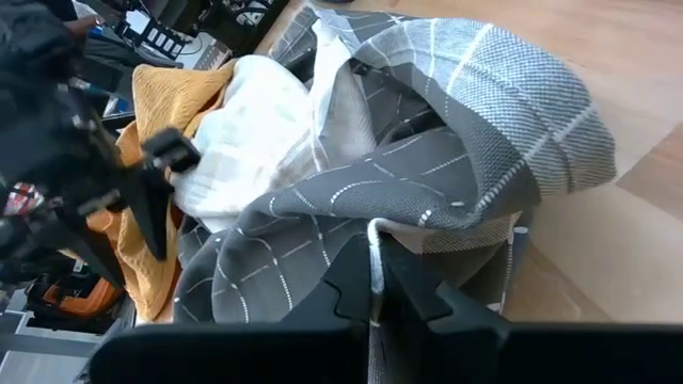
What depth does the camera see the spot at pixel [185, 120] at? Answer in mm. ~347 mm.
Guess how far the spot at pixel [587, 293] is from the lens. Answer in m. ~0.127 m.
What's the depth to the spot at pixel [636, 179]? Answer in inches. ~5.1 in.
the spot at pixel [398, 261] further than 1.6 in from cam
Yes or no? Yes.
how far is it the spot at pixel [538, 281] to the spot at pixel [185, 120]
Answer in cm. ~33.2 cm.
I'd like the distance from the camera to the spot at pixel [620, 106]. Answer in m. ~0.145 m.
